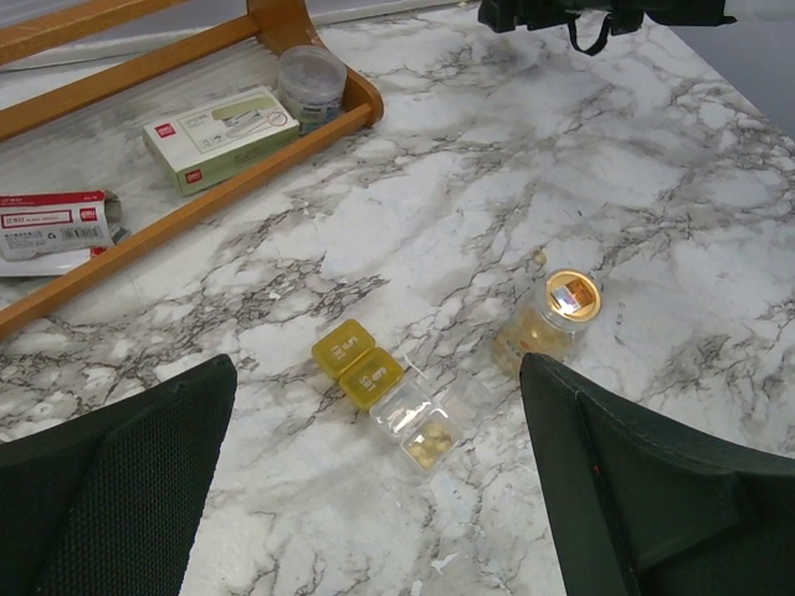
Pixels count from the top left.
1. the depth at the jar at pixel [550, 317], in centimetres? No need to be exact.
30
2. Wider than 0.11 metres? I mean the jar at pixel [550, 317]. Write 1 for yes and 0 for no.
0
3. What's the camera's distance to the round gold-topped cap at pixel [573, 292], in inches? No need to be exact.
12
